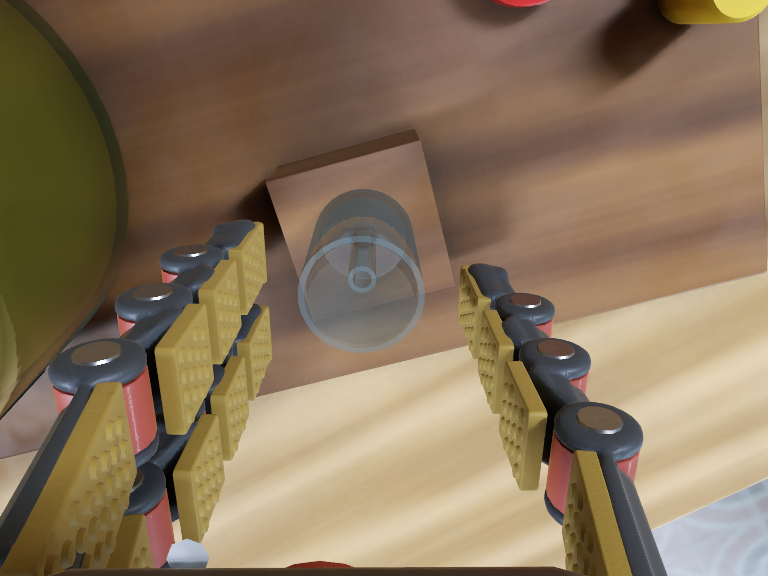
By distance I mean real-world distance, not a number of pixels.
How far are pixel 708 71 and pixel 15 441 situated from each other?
35.9 cm

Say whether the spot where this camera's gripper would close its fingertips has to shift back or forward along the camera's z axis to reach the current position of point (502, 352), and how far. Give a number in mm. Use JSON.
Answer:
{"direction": "back", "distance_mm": 32}

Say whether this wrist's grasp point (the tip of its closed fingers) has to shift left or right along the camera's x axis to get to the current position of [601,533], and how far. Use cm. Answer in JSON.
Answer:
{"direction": "right", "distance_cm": 3.6}

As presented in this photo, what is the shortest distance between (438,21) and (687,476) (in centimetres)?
27.1

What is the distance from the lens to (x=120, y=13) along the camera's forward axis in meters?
0.24

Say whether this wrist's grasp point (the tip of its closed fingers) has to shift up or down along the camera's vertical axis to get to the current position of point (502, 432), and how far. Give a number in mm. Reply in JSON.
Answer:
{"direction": "down", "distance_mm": 22}

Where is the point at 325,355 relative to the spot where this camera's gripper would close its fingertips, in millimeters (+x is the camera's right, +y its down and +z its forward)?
(-22, 23, 126)

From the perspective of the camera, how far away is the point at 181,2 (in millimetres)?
236

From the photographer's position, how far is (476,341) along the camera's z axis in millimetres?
165

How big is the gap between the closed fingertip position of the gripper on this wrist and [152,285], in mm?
59

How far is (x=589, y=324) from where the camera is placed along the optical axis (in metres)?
0.30

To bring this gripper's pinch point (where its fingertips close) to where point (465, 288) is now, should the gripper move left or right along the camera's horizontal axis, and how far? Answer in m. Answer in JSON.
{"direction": "right", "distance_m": 0.029}

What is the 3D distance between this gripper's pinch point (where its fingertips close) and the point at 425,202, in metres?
0.08

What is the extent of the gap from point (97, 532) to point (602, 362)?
0.28 metres

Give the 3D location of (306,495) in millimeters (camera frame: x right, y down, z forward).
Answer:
(-43, 114, 341)

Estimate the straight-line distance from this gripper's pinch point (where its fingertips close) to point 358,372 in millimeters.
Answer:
148

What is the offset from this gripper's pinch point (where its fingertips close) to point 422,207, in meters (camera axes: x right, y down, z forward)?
(0.020, -0.040, 0.069)

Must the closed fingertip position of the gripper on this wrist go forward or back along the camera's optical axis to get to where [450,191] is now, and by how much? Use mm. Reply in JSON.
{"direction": "forward", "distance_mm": 97}

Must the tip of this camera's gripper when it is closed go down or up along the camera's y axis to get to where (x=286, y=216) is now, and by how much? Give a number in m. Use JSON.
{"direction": "up", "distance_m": 0.036}

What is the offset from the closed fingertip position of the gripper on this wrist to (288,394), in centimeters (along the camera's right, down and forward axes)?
(-4.3, 4.5, 14.8)
